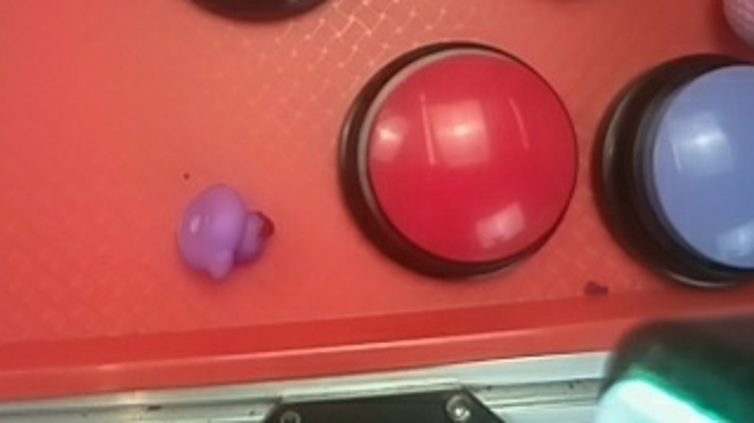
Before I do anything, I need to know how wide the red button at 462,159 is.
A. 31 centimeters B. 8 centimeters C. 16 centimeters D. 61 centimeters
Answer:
B. 8 centimeters
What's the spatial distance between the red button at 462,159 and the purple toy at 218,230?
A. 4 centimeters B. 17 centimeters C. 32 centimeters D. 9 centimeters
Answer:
D. 9 centimeters
